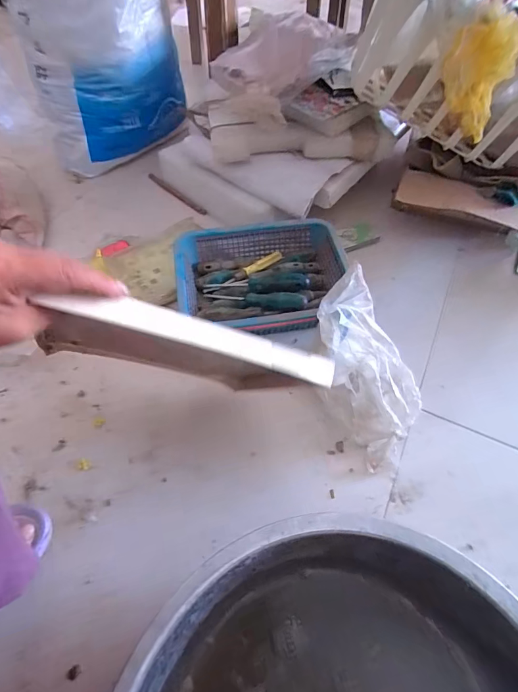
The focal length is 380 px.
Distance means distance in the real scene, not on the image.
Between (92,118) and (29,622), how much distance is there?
33.78 inches

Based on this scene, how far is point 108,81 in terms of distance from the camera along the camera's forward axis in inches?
29.06

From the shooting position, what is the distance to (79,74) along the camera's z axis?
0.715 m

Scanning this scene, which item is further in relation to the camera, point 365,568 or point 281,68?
point 281,68

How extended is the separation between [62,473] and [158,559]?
0.173 meters

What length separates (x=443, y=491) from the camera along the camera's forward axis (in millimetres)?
523

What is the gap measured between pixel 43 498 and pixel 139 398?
17.2 centimetres

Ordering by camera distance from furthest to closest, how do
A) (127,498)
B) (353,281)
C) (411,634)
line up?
(353,281), (127,498), (411,634)

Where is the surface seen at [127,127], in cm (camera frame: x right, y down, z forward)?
(-28.5, -47.1, 83.6)

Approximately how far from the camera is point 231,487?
1.674 feet

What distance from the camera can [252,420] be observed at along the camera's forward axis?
561 mm

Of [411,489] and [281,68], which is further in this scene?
[281,68]

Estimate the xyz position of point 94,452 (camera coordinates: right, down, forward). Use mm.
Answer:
(-227, 147, 530)

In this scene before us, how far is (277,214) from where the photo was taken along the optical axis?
0.751 metres

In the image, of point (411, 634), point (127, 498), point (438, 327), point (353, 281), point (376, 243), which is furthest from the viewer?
point (376, 243)

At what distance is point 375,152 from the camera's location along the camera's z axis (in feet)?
2.534

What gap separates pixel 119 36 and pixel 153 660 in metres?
0.883

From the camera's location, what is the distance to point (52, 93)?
75.0 cm

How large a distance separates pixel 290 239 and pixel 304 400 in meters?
0.314

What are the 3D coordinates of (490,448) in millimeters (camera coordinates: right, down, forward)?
(344, 153, 561)

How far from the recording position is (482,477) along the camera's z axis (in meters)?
0.539

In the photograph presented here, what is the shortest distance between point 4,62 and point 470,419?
101.9 cm

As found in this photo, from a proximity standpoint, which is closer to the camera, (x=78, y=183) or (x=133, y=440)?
(x=133, y=440)
